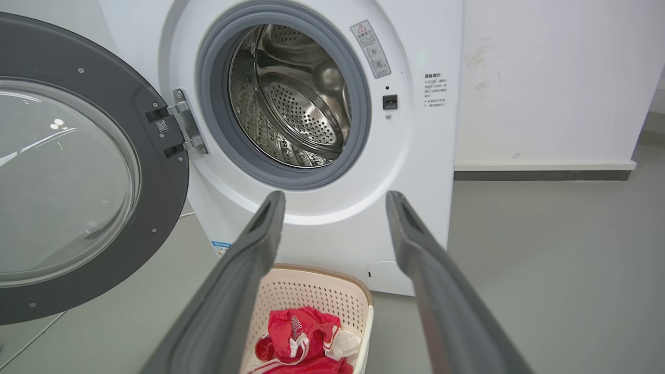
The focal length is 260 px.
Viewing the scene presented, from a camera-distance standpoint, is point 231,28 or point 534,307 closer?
point 231,28

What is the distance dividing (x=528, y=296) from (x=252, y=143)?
29.62 inches

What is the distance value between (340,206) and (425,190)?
0.176 metres

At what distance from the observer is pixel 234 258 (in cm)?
7.9

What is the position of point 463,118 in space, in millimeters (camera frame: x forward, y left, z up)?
(911, -478, 240)

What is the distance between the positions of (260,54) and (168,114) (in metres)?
0.415

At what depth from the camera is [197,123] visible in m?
0.541

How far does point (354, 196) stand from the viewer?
1.705 ft

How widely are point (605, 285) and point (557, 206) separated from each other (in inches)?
12.36

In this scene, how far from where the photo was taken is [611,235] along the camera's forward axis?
0.680 metres

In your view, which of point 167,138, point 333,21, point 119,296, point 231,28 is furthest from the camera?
point 119,296

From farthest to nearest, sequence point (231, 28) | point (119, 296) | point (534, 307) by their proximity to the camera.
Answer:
point (119, 296) > point (534, 307) > point (231, 28)

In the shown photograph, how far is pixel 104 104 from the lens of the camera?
0.412 m

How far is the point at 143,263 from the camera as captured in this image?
0.511 meters

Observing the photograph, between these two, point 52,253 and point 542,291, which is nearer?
point 52,253

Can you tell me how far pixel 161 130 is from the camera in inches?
19.26

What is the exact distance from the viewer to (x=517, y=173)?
95.0 cm

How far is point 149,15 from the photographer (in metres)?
0.428

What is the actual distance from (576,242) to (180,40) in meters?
1.069

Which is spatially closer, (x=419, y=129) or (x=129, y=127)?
(x=419, y=129)

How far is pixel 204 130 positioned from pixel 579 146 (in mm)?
1167

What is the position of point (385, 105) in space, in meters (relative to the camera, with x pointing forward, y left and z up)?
(0.410, -0.089, 0.128)

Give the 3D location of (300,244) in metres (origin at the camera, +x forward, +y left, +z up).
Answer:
(0.618, 0.072, -0.143)
